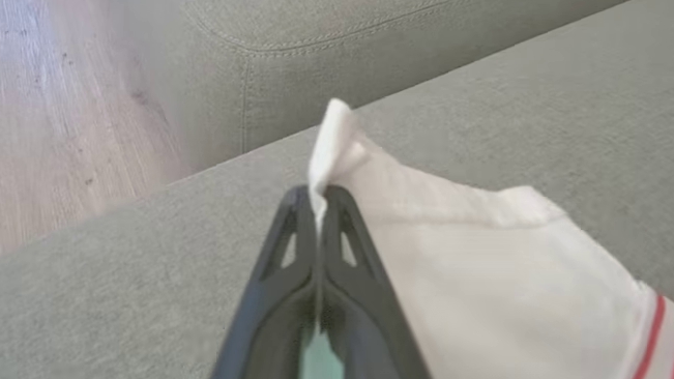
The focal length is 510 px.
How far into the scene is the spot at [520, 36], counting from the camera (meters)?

roughly 0.477 m

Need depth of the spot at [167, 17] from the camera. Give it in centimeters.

roughly 46.2 cm

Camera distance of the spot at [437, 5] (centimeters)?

roughly 43.5 cm

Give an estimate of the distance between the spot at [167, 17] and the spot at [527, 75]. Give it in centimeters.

roughly 32.7 cm

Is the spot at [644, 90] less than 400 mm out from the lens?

yes

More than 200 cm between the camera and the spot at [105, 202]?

no

